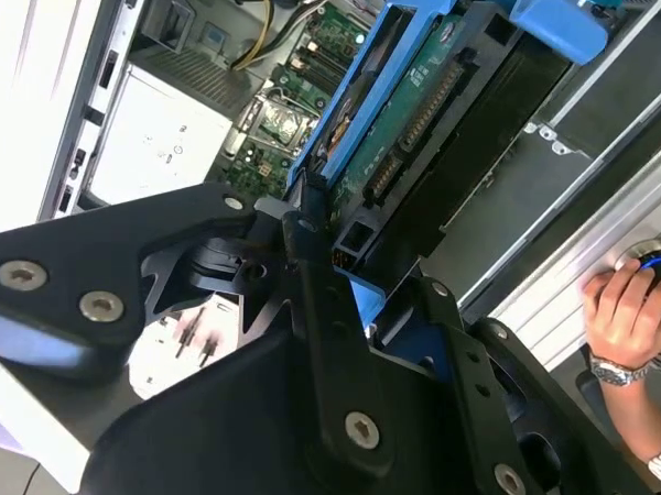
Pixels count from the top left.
From where the camera is, is the surface at 185,201 the more distant one compared to the surface at 596,311? True or false? False
How far into the scene is the blue bracket located at 543,11, counting from the camera? 9.4 cm
Distance of the surface at 403,57 from the lens? 13.0 cm
how far behind the surface at 83,374, depth-wise, is the surface at 628,344? 47.0 cm
quick q: the surface at 356,344 farther from cam than the surface at 455,145? True or false? False
Kindly provide the distance between the surface at 356,344 and the blue bracket located at 543,11. 8.2 cm
